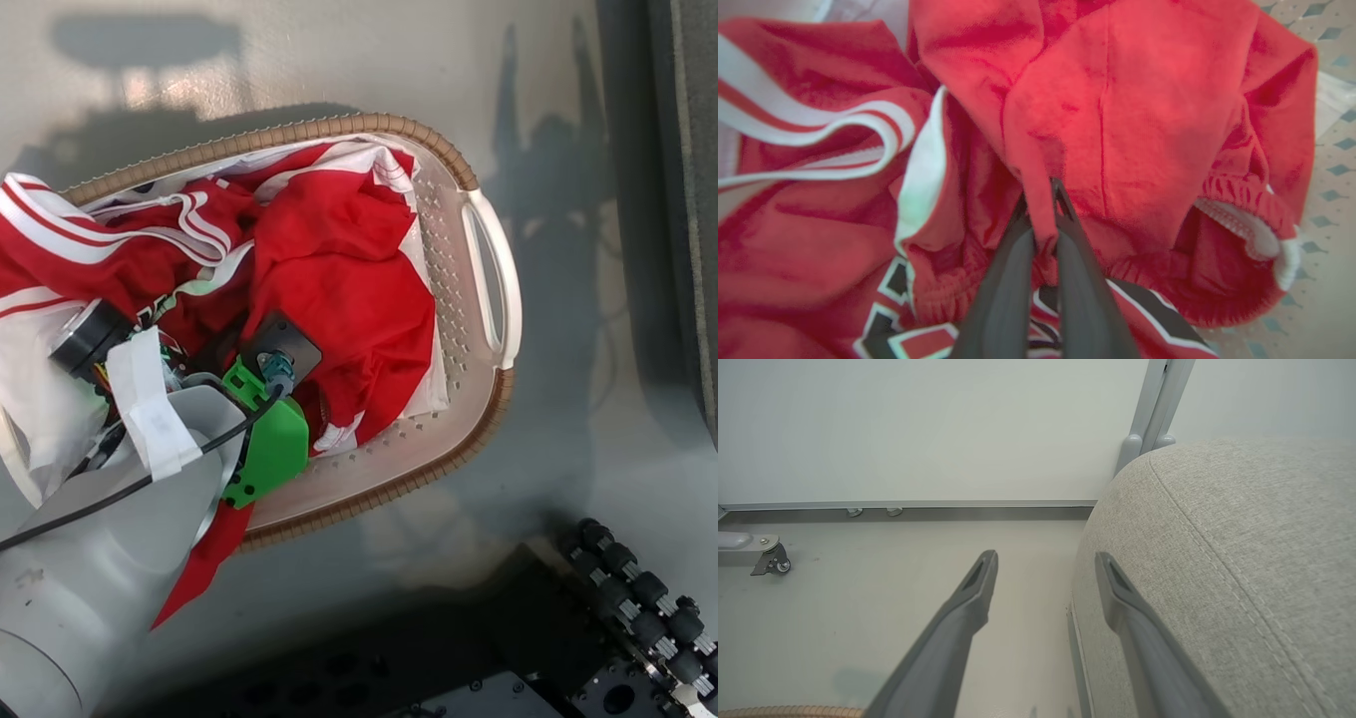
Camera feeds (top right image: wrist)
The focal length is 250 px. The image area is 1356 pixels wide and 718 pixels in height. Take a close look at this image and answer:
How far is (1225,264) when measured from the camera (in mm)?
106

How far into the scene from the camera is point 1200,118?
8.8 cm

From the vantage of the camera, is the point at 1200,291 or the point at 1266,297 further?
the point at 1200,291

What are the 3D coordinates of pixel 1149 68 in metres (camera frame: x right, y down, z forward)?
(0.042, -0.039, 0.090)

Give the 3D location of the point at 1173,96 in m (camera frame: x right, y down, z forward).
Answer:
(0.051, -0.029, 0.090)

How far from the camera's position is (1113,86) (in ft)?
0.31

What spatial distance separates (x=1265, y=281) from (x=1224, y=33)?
98 mm

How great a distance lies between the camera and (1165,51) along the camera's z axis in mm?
91

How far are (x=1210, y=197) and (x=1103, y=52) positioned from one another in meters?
0.07

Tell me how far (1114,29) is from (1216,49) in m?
0.04

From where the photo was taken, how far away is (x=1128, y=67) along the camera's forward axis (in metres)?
0.09

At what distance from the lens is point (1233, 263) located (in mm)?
105

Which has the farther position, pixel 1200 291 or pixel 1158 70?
pixel 1200 291

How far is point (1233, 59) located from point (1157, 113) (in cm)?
3.5

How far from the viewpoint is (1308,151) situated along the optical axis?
0.10 m

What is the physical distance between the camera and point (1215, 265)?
10.8cm

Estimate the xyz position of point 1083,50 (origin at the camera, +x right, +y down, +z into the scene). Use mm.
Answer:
(18, -47, 94)

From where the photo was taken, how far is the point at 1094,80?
9.5cm

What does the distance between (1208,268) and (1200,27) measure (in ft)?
0.33
